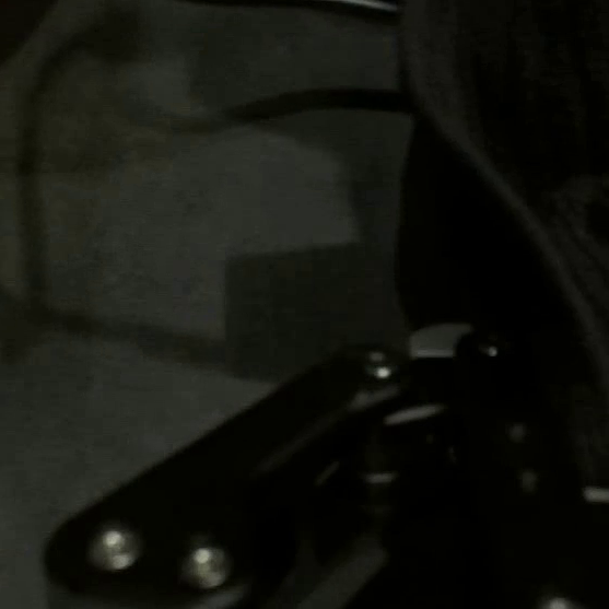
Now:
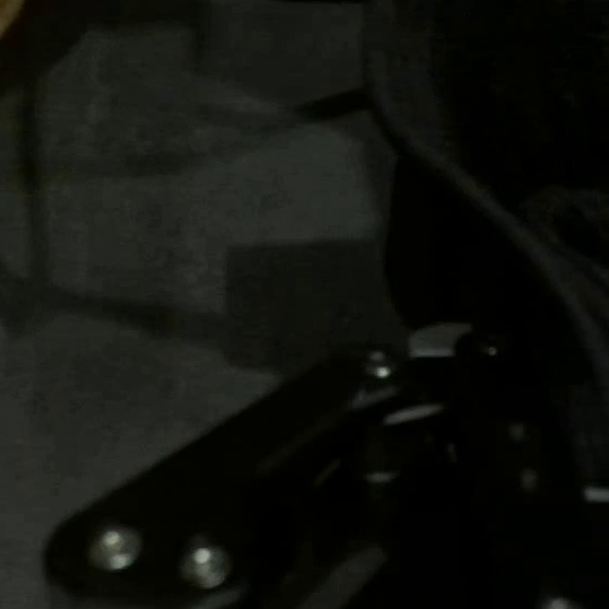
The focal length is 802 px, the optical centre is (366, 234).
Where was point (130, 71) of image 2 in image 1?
[68, 79]
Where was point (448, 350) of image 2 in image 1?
on the gripper
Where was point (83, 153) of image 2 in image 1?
[19, 155]
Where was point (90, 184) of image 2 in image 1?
[24, 184]
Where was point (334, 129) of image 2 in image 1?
[256, 142]
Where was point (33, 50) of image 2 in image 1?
out of view
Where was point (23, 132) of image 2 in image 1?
out of view
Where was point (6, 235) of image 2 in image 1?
out of view
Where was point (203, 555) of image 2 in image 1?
on the gripper
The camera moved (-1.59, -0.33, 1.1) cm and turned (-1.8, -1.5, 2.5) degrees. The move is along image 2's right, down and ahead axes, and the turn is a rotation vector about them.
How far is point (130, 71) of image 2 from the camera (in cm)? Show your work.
Match in image 1: (68, 79)
Lens distortion: small
Without the rotation = (68, 79) rotated by (1.8, 1.5, -2.5) degrees = (83, 67)
Disparity in x = 83 - 130 = -47 px
Pixels from centre = 83 - 366 = -283 px
Depth = (focal length × move right - pixels from centre × move ahead) / disparity = (802 × (-1.59) - (-283) × 1.1) / (-47) = (-1275.18 - (-311.3)) / (-47) = -963.88 / (-47) = 20.5 cm
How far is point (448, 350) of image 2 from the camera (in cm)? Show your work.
Match in image 1: it moves with the camera, so can't triangulate
Depth by eye ≈ 13.7 cm
